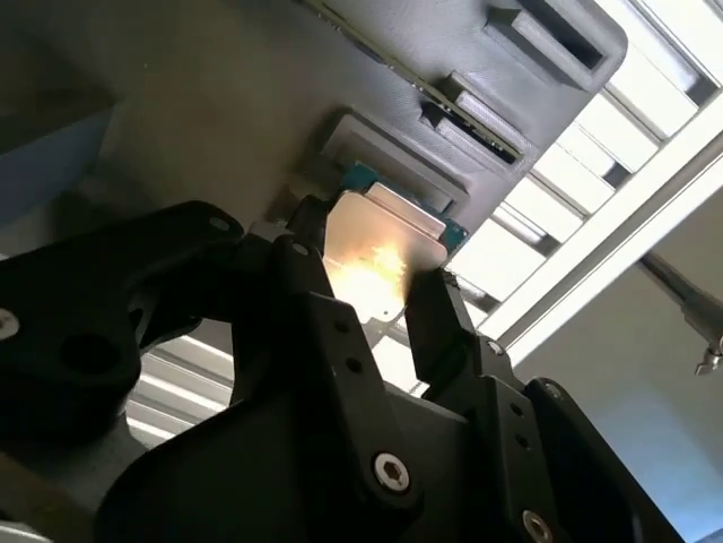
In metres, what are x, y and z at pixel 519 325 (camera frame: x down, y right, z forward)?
(0.028, 0.082, 0.230)

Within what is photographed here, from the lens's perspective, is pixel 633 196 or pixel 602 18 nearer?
pixel 602 18

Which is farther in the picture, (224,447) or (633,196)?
(633,196)

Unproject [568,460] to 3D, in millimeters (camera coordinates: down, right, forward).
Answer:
(41, 45, 95)

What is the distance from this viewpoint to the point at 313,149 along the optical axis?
0.172 m

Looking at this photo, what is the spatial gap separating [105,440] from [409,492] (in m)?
0.043

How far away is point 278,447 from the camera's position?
0.222 feet

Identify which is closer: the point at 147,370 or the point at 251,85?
the point at 251,85

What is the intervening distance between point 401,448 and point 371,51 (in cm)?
13.4

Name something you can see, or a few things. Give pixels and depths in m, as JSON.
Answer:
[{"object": "cpu", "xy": [380, 243], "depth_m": 0.144}]

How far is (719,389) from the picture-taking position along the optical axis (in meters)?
1.435

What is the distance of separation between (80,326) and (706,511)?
255.5 cm

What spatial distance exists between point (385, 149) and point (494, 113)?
0.039m

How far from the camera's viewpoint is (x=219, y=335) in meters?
0.222

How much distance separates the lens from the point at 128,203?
0.595 feet

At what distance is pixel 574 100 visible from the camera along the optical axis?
0.532 feet

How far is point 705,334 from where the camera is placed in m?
0.360

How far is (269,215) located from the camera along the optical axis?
0.186 metres
